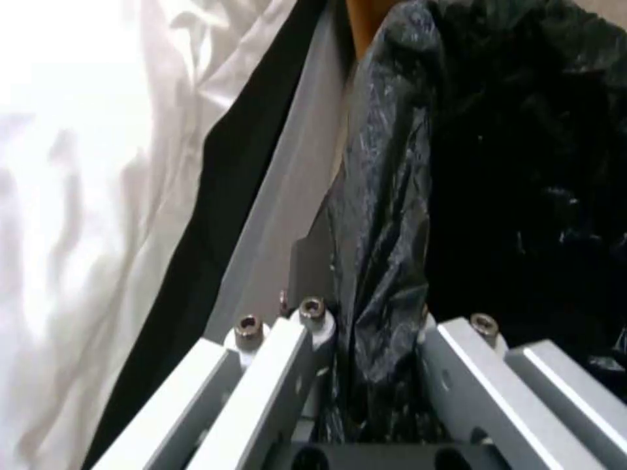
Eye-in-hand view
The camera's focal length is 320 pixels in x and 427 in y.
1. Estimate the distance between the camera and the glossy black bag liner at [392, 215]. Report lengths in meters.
0.104
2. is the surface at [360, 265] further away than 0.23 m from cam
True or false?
false
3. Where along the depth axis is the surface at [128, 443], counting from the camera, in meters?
0.063
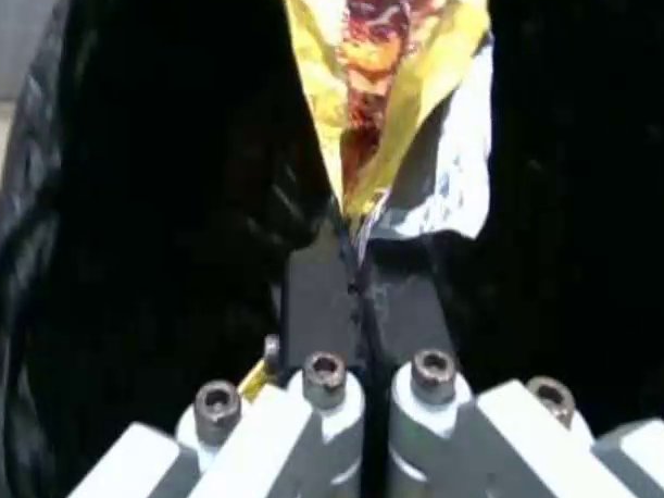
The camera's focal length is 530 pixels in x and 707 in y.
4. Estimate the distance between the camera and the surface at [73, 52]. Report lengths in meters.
0.176
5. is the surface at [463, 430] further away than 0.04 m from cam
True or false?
true
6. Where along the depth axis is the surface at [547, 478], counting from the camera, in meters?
0.069
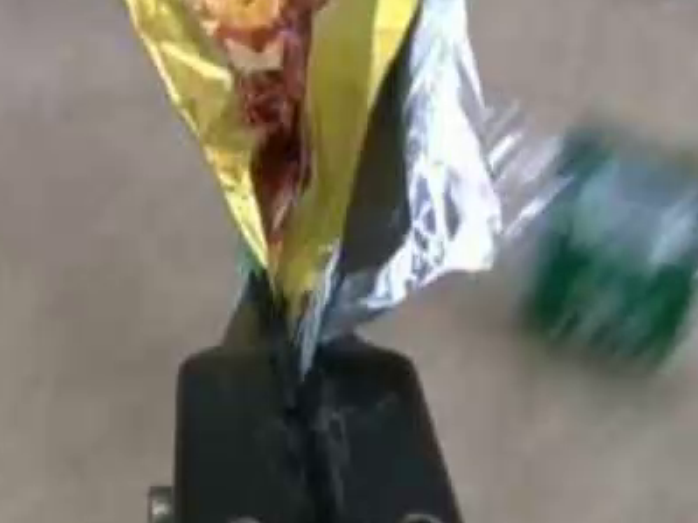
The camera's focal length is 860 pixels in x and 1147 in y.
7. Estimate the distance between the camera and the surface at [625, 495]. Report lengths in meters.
0.331
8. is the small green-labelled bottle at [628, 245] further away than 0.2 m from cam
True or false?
true
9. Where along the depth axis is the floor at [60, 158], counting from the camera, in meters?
0.348
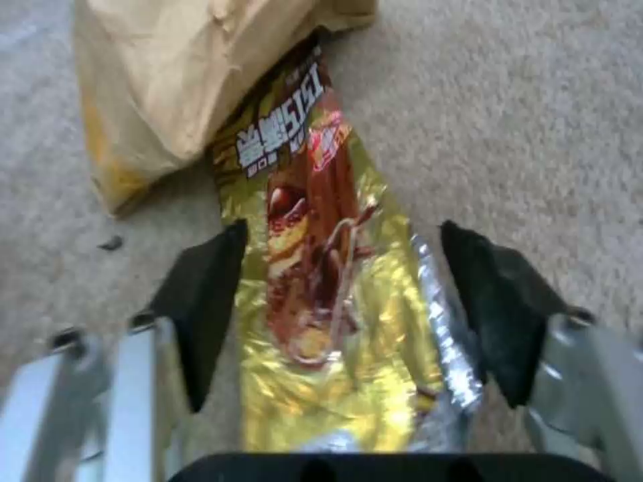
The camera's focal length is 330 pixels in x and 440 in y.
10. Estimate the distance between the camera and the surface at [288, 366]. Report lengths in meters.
0.122
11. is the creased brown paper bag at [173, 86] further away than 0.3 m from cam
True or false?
false
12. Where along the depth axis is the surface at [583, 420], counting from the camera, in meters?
0.070
